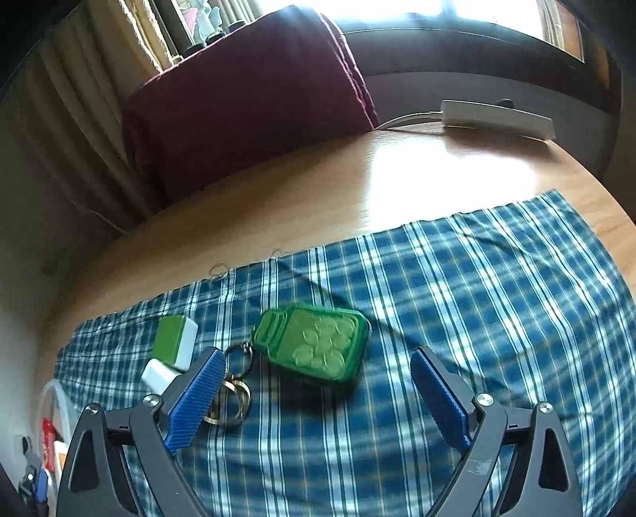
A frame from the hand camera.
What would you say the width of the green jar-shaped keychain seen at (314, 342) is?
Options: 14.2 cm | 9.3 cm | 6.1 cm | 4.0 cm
4.0 cm
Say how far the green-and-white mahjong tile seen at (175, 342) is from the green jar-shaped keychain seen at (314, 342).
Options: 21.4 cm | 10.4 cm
10.4 cm
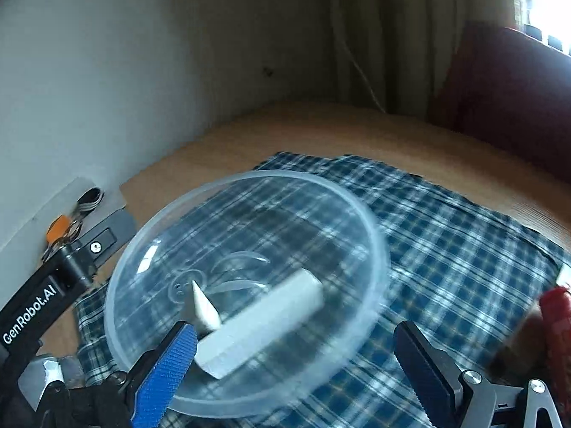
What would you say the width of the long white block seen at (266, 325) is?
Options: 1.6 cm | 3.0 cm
3.0 cm
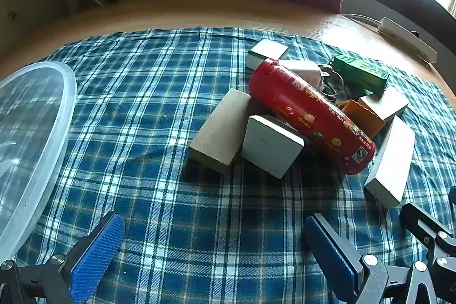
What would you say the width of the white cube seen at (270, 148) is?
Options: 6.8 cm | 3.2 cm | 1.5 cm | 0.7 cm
3.2 cm
